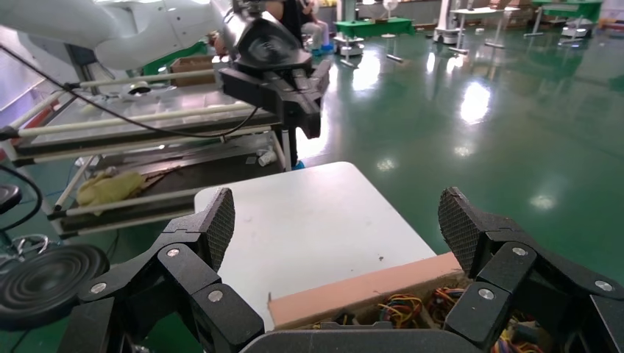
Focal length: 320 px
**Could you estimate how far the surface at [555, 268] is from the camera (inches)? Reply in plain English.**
The camera is separated from the surface at [555, 268] by 3.6 inches.

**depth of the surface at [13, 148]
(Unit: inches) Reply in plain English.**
Seen from the camera, the surface at [13, 148] lies at a depth of 47.7 inches.

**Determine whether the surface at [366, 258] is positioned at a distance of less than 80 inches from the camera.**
Yes.

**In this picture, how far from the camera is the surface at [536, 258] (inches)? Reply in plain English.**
In this image, the depth of the surface at [536, 258] is roughly 3.8 inches.

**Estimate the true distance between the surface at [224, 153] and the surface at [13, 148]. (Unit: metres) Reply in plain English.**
distance from the surface at [224, 153] to the surface at [13, 148] is roughly 0.891 metres

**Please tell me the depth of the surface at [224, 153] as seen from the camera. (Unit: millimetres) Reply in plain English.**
The estimated depth of the surface at [224, 153] from the camera is 1843 millimetres.

